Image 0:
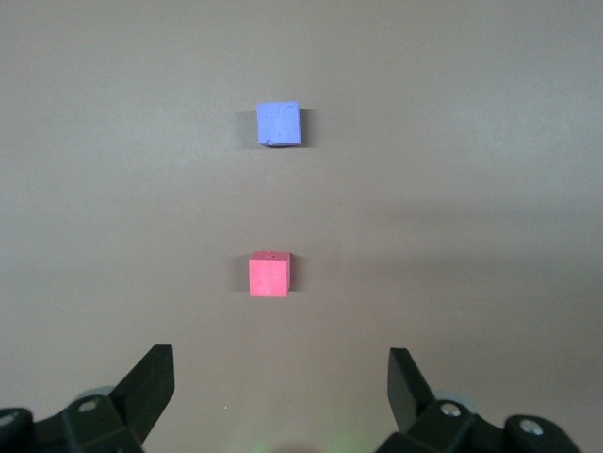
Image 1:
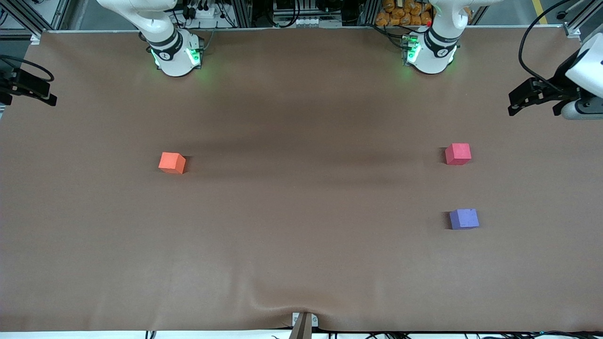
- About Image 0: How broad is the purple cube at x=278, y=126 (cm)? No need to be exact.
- 6 cm
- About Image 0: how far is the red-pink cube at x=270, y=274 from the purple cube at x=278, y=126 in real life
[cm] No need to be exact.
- 23 cm
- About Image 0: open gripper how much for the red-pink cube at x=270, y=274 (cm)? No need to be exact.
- 6 cm
